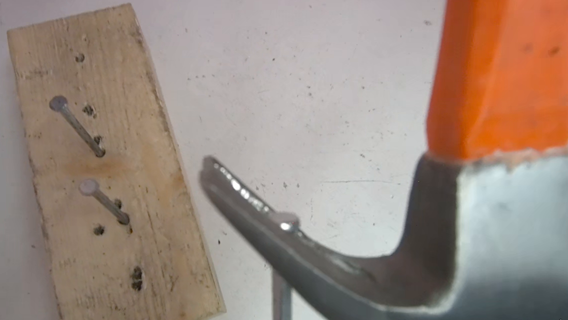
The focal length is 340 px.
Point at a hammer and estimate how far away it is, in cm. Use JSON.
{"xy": [489, 280], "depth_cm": 5.8}
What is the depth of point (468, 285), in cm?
5.7
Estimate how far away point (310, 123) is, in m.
0.26
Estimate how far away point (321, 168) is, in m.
0.25
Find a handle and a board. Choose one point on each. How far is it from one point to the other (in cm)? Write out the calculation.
Handle: at (506, 77), depth ≈ 5.3 cm
Board: at (133, 275), depth ≈ 17.9 cm
Difference in the image plane ≈ 12.5 cm
Depth difference = 17.9 - 5.3 = 12.6 cm
Straight-line distance = √(difference in the image plane² + depth difference²) = √(12.5² + 12.6²) = 17.7 cm
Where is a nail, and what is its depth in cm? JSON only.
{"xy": [59, 104], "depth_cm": 15.4}
